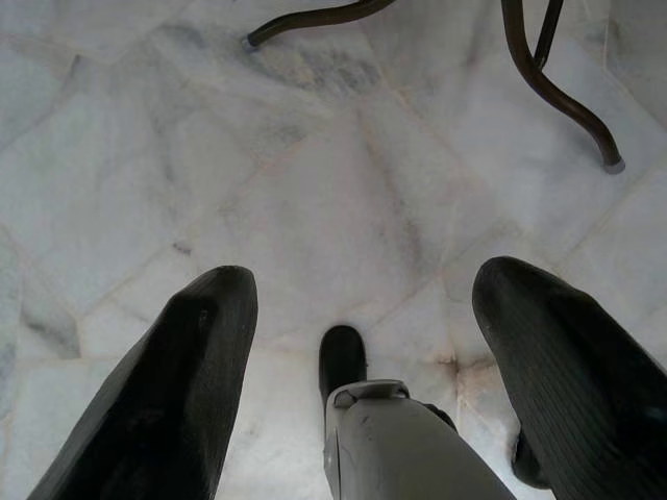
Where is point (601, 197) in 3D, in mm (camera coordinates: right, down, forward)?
(429, -84, 679)

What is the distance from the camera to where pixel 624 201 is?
26.70 inches

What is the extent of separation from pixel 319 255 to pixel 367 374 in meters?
0.20

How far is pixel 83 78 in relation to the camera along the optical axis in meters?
0.73

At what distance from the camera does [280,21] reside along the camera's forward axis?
2.079 ft

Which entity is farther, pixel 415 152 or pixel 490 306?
pixel 415 152

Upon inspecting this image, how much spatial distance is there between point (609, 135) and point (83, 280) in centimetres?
83.0

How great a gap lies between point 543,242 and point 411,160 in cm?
24.6

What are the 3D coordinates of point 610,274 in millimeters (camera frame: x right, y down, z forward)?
(432, 39, 664)

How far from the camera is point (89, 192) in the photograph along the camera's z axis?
69.3cm

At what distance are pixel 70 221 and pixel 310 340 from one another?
0.43m

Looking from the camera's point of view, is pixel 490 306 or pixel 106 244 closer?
pixel 490 306

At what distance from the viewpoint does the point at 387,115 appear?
698 millimetres

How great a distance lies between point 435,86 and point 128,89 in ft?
1.70

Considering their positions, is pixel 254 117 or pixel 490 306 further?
pixel 254 117

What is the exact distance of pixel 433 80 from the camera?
705 millimetres

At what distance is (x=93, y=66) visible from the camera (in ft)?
2.40

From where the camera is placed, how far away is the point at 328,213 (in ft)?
2.23

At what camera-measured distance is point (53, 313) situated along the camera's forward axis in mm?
667

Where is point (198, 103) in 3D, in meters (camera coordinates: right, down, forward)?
(-0.230, -0.244, 0.709)

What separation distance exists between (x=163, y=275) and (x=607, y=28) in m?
0.86
